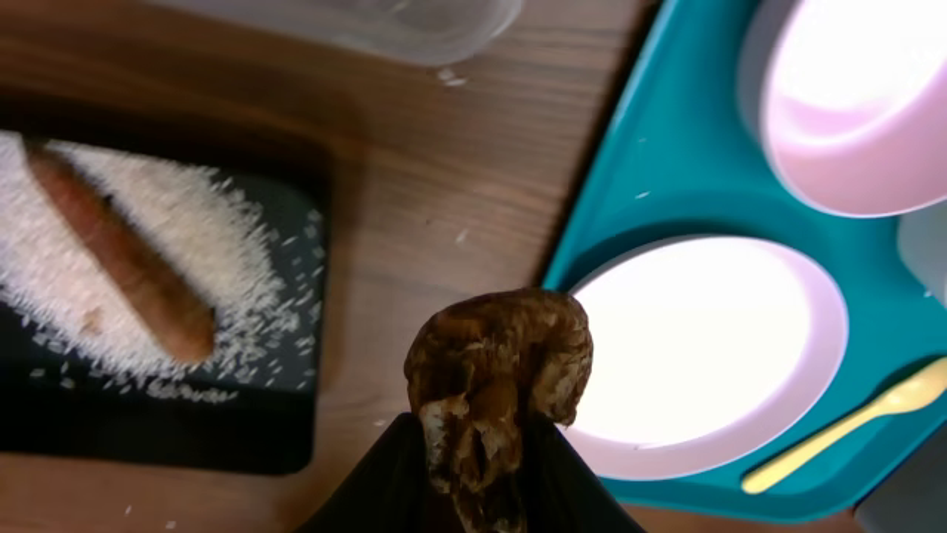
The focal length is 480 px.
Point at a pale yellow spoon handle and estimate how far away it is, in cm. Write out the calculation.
Location: (793, 458)
Edges: (745, 489), (875, 408)
Size in the image = √((875 − 745)² + (489 − 408)²) = 153 px
Real size ≈ 10.6 cm
Distance = focal length × real size / size in the image = 480 × 10.6 / 153 = 33.3 cm
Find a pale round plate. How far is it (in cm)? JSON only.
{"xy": [718, 316], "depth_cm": 28.0}
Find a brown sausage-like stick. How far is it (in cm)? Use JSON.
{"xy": [175, 316], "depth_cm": 23.9}
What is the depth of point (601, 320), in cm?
27.6
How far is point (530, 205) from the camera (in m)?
0.245
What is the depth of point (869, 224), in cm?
25.6
